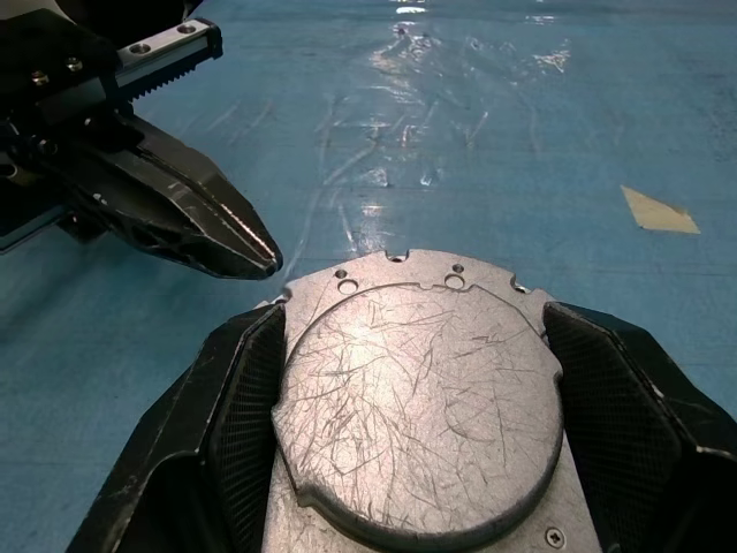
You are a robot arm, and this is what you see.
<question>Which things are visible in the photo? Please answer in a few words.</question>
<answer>Black grippers, a scratched metal plate, a blue surface with clear plastic film, and a beige scrap.</answer>
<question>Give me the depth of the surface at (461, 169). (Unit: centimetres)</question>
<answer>22 cm</answer>
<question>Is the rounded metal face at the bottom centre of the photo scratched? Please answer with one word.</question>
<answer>Yes</answer>
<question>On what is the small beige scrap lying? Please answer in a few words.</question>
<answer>On the blue surface.</answer>
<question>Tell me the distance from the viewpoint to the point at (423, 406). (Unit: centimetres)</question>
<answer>8 cm</answer>
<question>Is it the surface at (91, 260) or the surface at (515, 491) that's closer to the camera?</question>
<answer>the surface at (515, 491)</answer>
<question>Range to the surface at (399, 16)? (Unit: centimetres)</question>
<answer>36 cm</answer>
